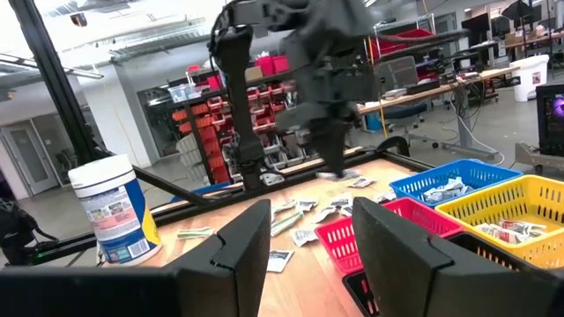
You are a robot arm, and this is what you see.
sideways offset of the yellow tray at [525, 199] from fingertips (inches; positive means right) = 13
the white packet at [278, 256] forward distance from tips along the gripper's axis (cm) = 28
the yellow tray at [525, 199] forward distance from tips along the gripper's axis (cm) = 25
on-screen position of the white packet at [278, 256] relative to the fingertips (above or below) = below
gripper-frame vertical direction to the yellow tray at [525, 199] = down
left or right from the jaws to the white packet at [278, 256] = left
